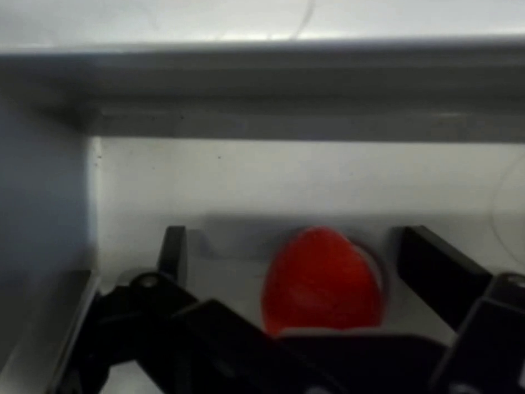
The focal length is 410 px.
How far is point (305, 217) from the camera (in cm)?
16.4
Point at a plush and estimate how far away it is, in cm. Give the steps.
Pixel: (323, 280)
Edges: (263, 284), (376, 274)
Span in the image = √((376 - 263)² + (284 - 274)²) = 113 px
True span ≈ 4.0 cm
Distance = focal length · true span / span in the image = 410 · 4.0 / 113 = 14.5 cm
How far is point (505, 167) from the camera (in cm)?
14.8
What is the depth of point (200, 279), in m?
0.17
